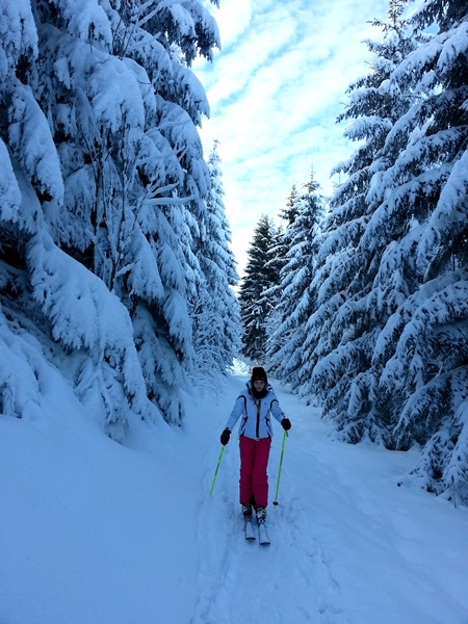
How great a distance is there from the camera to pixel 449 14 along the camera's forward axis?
759cm

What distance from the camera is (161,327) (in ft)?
27.3

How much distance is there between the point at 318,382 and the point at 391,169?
23.8ft

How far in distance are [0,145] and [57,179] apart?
79cm

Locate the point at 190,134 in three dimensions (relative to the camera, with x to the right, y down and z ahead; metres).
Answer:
(-0.93, -3.81, 8.14)

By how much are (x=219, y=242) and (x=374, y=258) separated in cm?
1473

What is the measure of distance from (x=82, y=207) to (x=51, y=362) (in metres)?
2.64

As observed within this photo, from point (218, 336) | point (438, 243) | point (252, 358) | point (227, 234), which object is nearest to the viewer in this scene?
point (438, 243)

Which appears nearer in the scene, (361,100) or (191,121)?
(191,121)

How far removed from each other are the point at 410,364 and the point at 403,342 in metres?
0.56

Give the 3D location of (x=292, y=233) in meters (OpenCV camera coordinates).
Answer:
(3.94, -5.26, 25.44)

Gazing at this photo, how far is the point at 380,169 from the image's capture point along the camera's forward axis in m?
11.8

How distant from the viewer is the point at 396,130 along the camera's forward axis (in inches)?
311

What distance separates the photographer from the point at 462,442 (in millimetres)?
5559

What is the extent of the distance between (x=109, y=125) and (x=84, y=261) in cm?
225

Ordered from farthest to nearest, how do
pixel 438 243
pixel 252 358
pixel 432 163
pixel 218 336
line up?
pixel 252 358 → pixel 218 336 → pixel 432 163 → pixel 438 243

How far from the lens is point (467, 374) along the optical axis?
6.51 meters

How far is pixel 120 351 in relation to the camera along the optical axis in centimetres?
515

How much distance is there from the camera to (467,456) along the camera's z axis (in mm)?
5488

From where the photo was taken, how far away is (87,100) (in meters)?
5.60

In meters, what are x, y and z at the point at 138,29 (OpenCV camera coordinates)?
(-1.70, -5.06, 6.79)

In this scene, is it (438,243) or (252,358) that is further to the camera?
(252,358)

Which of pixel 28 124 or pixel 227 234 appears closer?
pixel 28 124
